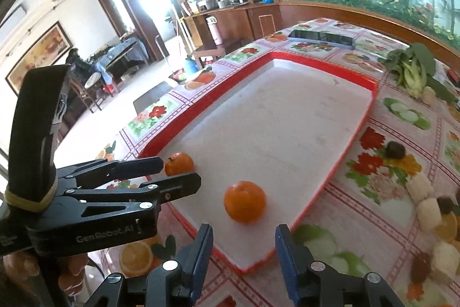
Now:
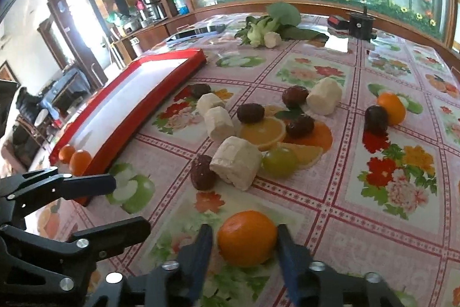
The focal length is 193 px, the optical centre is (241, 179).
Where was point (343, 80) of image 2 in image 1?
out of view
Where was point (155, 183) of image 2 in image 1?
[371, 269]
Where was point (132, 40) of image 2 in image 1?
[208, 19]
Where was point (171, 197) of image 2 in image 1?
hidden
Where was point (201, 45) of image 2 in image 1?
[344, 61]
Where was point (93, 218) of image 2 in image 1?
[271, 298]
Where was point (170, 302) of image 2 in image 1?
on the gripper
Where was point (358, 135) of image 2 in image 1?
out of view
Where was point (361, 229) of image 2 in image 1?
out of view
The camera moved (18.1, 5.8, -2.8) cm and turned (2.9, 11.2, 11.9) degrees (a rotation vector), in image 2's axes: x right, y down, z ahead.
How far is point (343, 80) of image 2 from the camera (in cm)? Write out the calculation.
In image 1: out of view, so can't triangulate
Depth by eye ≈ 20.2 cm
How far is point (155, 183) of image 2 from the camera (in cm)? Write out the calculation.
In image 1: (371, 269)
Lens distortion: too large to triangulate
Depth by eye ≈ 16.9 cm
